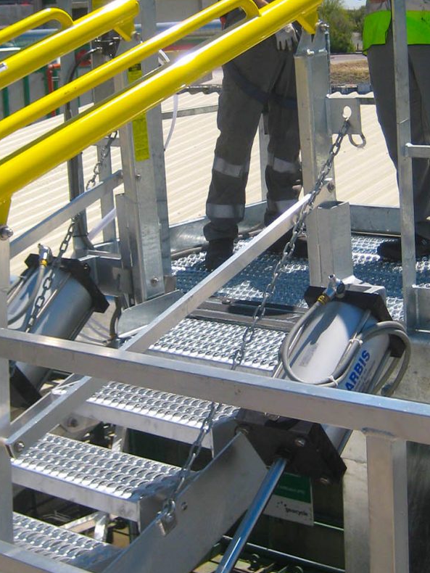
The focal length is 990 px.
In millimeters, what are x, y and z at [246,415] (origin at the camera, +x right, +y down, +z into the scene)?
(85, 343, 2704)

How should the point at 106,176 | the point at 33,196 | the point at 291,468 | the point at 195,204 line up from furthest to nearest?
the point at 33,196
the point at 195,204
the point at 106,176
the point at 291,468

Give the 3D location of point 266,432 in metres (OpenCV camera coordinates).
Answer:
(0.14, 0.38, 2.64)

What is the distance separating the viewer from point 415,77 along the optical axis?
4218 millimetres

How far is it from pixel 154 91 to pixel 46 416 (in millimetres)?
1012

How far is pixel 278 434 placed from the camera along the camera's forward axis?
263 cm

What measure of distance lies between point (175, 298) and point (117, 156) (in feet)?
11.3

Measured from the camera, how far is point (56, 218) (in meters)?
3.62

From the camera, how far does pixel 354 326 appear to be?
9.94 ft

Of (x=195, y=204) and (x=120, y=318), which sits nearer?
(x=120, y=318)

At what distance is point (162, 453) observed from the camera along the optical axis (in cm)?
611

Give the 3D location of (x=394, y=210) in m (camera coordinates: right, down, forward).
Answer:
(0.97, -0.41, 5.33)

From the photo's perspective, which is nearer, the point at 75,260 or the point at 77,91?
the point at 77,91

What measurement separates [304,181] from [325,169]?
7.3 inches

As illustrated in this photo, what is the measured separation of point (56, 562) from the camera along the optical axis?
2077 millimetres

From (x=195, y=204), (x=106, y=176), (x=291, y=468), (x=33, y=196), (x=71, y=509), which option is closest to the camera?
(x=291, y=468)

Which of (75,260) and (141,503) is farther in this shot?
(75,260)

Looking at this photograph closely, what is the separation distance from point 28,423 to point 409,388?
4.52 feet

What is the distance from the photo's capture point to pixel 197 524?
2.77m

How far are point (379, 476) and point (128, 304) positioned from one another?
2.59 m

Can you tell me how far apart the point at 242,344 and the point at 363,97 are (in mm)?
1717

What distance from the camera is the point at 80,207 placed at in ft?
12.5

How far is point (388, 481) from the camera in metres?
1.59
